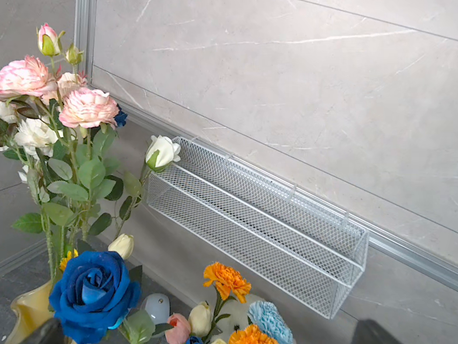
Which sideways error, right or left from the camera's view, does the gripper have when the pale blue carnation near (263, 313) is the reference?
Left.
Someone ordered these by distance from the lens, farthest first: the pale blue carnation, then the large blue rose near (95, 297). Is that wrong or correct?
Correct.
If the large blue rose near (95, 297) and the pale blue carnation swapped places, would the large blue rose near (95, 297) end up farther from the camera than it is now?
Yes.
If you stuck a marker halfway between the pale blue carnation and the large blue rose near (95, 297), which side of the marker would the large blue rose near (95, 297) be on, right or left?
Left.
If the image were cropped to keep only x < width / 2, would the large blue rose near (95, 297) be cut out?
No.
